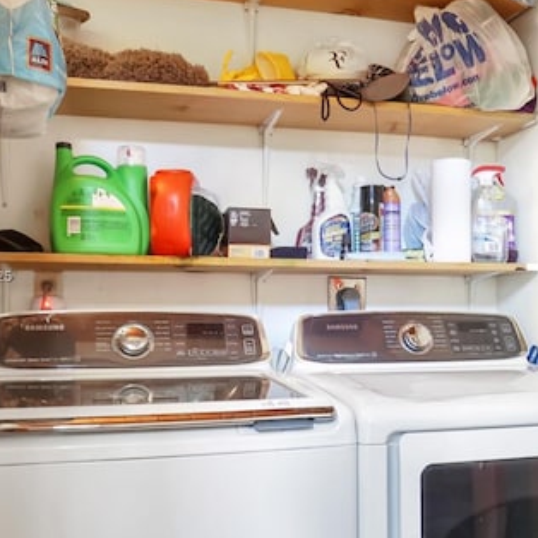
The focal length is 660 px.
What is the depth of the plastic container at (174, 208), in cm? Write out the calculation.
Opposite edges: (171, 168), (171, 256)
True span ≈ 23.0 cm
Span in pixels = 256 − 168 = 88 px
Depth = focal length × true span ÷ span in pixels = 660 × 23.0 ÷ 88 = 172.5 cm
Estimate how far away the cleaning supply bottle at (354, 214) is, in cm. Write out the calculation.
Opposite edges: (355, 176), (352, 252)
True span ≈ 22.6 cm
Span in pixels = √((355 − 352)² + (252 − 176)²) = 76 px
Depth = focal length × true span ÷ span in pixels = 660 × 22.6 ÷ 76 = 196.3 cm
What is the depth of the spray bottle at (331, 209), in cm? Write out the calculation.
Opposite edges: (331, 171), (331, 260)
True span ≈ 26.0 cm
Span in pixels = 260 − 171 = 89 px
Depth = focal length × true span ÷ span in pixels = 660 × 26.0 ÷ 89 = 192.8 cm
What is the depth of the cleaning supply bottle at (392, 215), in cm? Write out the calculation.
Opposite edges: (390, 185), (392, 253)
True span ≈ 20.2 cm
Span in pixels = √((392 − 390)² + (253 − 185)²) = 68 px
Depth = focal length × true span ÷ span in pixels = 660 × 20.2 ÷ 68 = 196.1 cm
